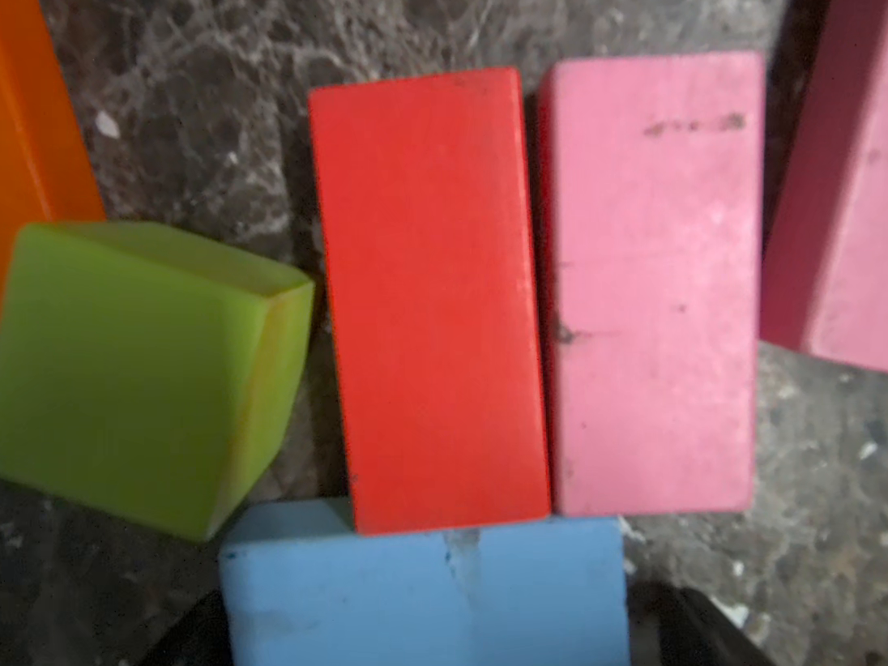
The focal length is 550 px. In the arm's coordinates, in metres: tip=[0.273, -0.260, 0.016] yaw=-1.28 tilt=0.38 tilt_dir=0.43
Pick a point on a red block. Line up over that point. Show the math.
Red block: at (420, 145)
Going straight down, the gripper lands at: (442, 612)
Error right in the picture: about -0.002 m
Error up in the picture: about 0.073 m
Picture right, in the arm's axes = (cos(yaw), sin(yaw)) = (cos(-1.28), sin(-1.28)) = (0.287, -0.958)
Picture up, in the arm's axes = (-sin(yaw), cos(yaw)) = (0.958, 0.287)
Move = error right * picture right + error up * picture up = -0.002 * (0.287, -0.958) + 0.073 * (0.958, 0.287) = (0.069, 0.023) m
New position = tip + move = (0.273, -0.260) + (0.069, 0.023) = (0.342, -0.237) m
Distance to move = sqrt(0.069^2 + 0.023^2) = 0.073 m
Lined up before the move (within 0.02 m)? 0.073 >= 0.02, so no
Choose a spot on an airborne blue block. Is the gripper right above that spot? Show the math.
Airborne blue block: at (463, 621)
Going straight down, the gripper lands at: (442, 612)
Error right in the picture: about 0.004 m
Error up in the picture: about 0.007 m
Picture right, in the arm's axes = (cos(yaw), sin(yaw)) = (cos(-1.28), sin(-1.28)) = (0.287, -0.958)
Picture up, in the arm's axes = (-sin(yaw), cos(yaw)) = (0.958, 0.287)
Move = error right * picture right + error up * picture up = 0.004 * (0.287, -0.958) + 0.007 * (0.958, 0.287) = (0.008, -0.002) m
New position = tip + move = (0.273, -0.260) + (0.008, -0.002) = (0.281, -0.262) m
Distance to move = sqrt(0.008^2 + (-0.002)^2) = 0.008 m
Lined up (within 0.02 m)? 0.008 < 0.02, so yes
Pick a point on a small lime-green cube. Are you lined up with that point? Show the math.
Small lime-green cube: at (144, 371)
Going straight down, the gripper lands at: (442, 612)
Error right in the picture: about -0.033 m
Error up in the picture: about 0.046 m
Picture right, in the arm's axes = (cos(yaw), sin(yaw)) = (cos(-1.28), sin(-1.28)) = (0.287, -0.958)
Picture up, in the arm's axes = (-sin(yaw), cos(yaw)) = (0.958, 0.287)
Move = error right * picture right + error up * picture up = -0.033 * (0.287, -0.958) + 0.046 * (0.958, 0.287) = (0.035, 0.045) m
New position = tip + move = (0.273, -0.260) + (0.035, 0.045) = (0.308, -0.215) m
Distance to move = sqrt(0.035^2 + 0.045^2) = 0.057 m
Lined up (within 0.02 m)? 0.057 >= 0.02, so no
